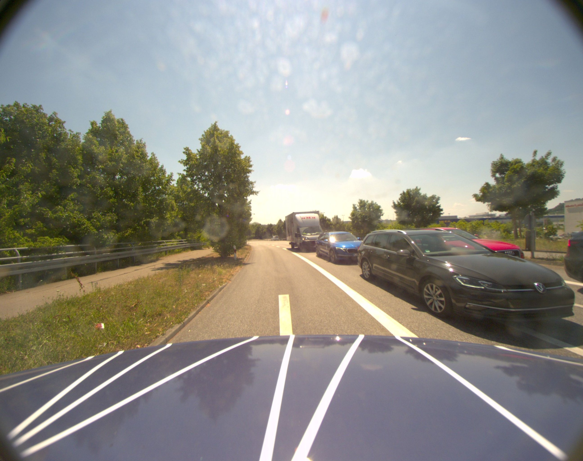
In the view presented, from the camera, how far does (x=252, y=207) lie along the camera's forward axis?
2423 cm

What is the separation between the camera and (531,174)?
57.2ft

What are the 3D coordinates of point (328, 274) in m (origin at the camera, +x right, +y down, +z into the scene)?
(1.36, 1.58, 7.74)

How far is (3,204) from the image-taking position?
642 cm

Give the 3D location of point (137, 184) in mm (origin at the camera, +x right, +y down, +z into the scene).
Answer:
(-8819, -2743, 11652)

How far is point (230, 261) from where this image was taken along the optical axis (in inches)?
475

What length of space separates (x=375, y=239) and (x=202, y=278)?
19.5 feet

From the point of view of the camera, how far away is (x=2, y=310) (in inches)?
182

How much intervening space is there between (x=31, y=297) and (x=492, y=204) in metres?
30.3

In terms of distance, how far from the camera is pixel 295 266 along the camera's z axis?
9.91 meters

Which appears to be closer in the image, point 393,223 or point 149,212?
point 149,212

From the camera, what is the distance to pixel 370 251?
594 cm

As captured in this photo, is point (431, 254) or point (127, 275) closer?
point (431, 254)

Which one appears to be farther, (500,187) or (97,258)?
(500,187)

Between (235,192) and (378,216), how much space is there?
34.8 meters

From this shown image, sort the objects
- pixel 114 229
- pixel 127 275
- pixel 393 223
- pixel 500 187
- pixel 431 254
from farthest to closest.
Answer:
pixel 393 223 > pixel 500 187 > pixel 114 229 > pixel 127 275 > pixel 431 254

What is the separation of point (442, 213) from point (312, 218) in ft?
84.9

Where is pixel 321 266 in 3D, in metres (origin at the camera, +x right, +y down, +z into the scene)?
(1.36, 1.57, 9.52)

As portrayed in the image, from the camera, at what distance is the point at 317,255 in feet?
41.1

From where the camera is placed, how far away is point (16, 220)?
19.4ft

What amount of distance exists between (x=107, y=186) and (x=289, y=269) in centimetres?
1063

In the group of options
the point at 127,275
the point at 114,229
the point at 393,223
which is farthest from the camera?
the point at 393,223

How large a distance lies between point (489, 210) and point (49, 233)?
32.1 m
